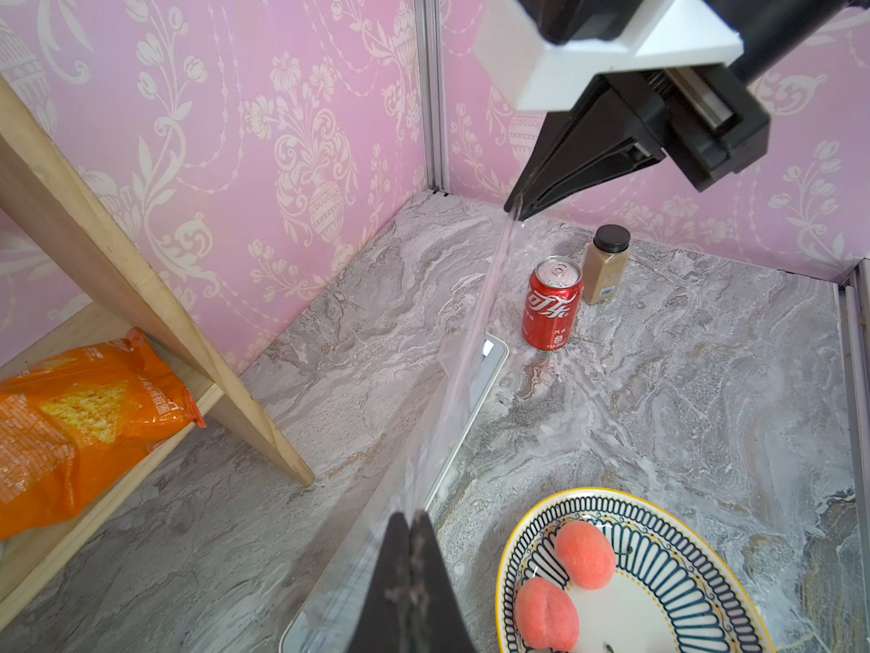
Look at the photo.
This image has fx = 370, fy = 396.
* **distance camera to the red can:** 0.439 metres.
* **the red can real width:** 0.060 metres.
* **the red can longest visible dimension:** 0.120 metres.
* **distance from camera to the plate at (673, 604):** 0.322 metres.
